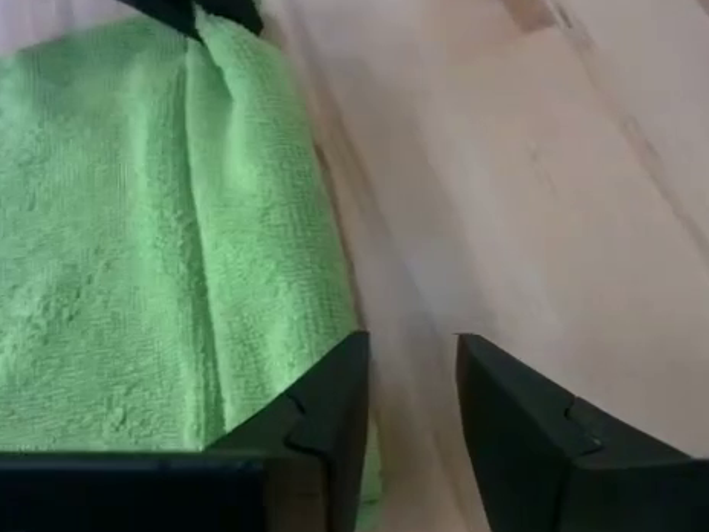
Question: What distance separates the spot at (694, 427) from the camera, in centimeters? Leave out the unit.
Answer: 12.1

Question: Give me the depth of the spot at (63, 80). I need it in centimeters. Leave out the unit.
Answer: 20.4

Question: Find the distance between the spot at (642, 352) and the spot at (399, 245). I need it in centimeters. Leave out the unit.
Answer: 7.4

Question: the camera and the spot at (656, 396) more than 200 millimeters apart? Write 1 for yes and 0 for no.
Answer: 0

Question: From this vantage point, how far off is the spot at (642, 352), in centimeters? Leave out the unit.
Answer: 12.9

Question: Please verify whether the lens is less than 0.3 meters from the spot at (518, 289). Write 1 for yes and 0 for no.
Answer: 1

